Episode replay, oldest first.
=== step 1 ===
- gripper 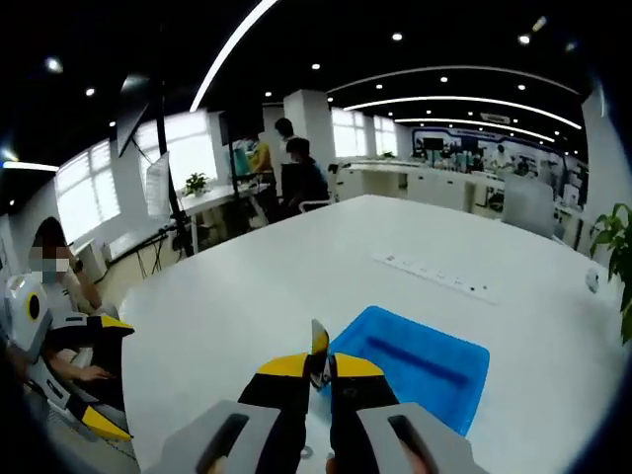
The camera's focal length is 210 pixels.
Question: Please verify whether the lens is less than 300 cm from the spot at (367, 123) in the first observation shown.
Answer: no

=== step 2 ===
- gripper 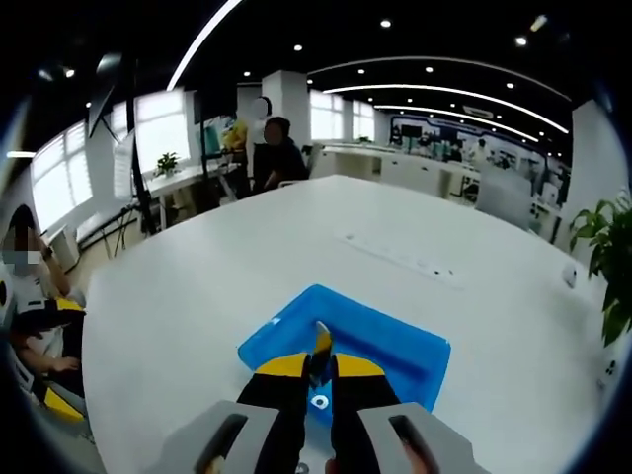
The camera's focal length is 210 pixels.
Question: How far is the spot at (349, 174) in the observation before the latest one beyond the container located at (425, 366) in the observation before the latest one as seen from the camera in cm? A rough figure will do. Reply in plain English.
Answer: The depth of the spot at (349, 174) in the observation before the latest one exceeds that of the container located at (425, 366) in the observation before the latest one by 277 cm.

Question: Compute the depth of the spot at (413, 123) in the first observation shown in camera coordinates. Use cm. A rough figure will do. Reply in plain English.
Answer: The camera depth at the spot at (413, 123) in the first observation shown is 490 cm.

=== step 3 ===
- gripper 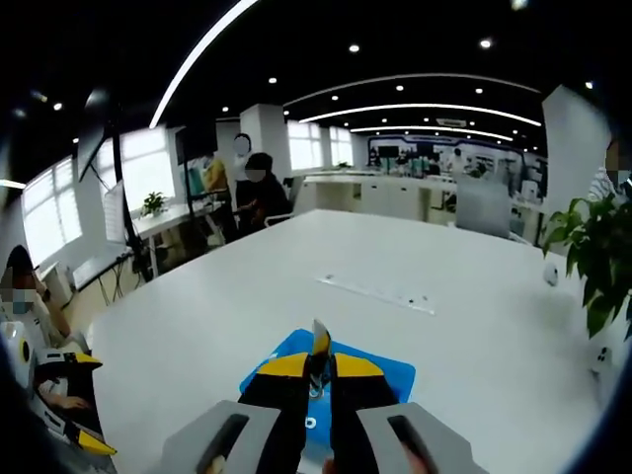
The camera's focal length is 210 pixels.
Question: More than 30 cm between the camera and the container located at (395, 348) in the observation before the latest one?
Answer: no

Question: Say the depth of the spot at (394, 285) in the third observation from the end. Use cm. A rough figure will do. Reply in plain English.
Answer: Relative to the camera, the spot at (394, 285) in the third observation from the end sits at a depth of 37 cm.

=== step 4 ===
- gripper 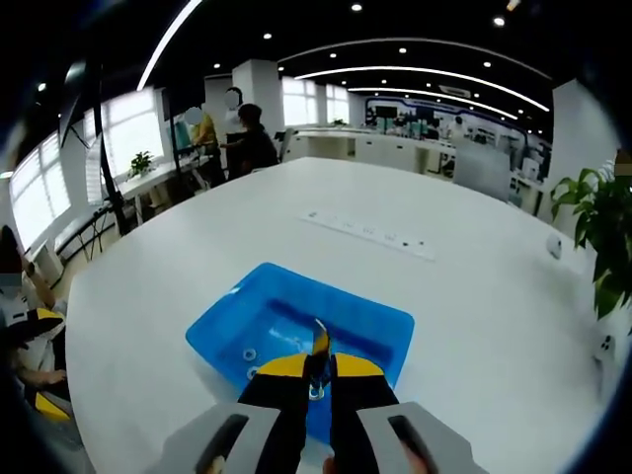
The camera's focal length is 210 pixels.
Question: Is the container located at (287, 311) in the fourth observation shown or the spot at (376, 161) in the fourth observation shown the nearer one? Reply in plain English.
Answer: Looking at the container located at (287, 311) in the fourth observation shown and the spot at (376, 161) in the fourth observation shown, what sits nearer the lens is the container located at (287, 311) in the fourth observation shown.

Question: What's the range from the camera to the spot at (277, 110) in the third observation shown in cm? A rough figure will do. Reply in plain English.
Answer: The spot at (277, 110) in the third observation shown lies at roughly 338 cm from the camera.

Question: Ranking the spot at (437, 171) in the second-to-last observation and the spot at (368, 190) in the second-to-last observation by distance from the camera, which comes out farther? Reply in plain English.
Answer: When the spot at (437, 171) in the second-to-last observation and the spot at (368, 190) in the second-to-last observation are compared by camera distance, the farther is the spot at (437, 171) in the second-to-last observation.

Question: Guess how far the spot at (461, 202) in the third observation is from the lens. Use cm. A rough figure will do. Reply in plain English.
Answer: The picture puts the spot at (461, 202) in the third observation at a depth of 116 cm.

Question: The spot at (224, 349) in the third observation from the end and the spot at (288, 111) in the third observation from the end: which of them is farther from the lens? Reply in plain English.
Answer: As for the spot at (224, 349) in the third observation from the end and the spot at (288, 111) in the third observation from the end, the farther away is the spot at (288, 111) in the third observation from the end.

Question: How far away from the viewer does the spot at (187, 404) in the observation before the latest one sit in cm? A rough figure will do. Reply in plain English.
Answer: As far as I can tell, the spot at (187, 404) in the observation before the latest one is 19 cm from the camera.

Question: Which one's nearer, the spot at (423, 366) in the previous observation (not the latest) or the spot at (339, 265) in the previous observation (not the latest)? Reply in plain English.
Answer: Between the spot at (339, 265) in the previous observation (not the latest) and the spot at (423, 366) in the previous observation (not the latest), the nearer to the camera turns out to be the spot at (423, 366) in the previous observation (not the latest).

